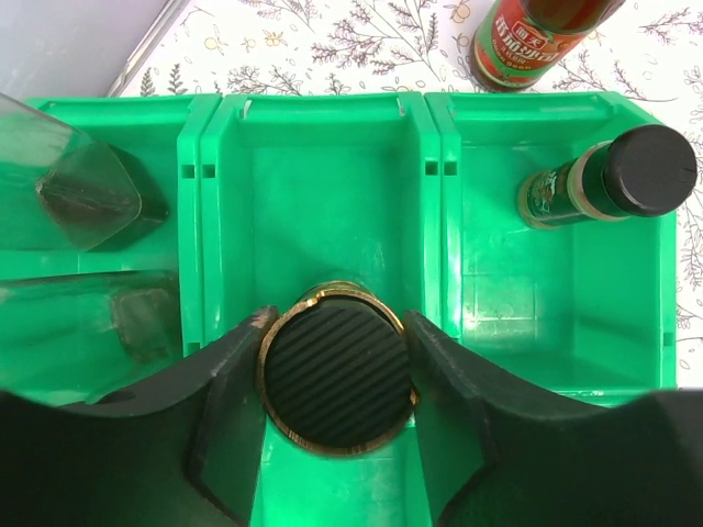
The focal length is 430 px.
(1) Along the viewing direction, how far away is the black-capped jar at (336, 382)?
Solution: Around 11.8 cm.
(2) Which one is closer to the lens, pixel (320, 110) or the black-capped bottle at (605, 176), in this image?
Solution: The black-capped bottle at (605, 176).
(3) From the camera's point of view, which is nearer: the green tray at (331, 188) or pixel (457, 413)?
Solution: Pixel (457, 413).
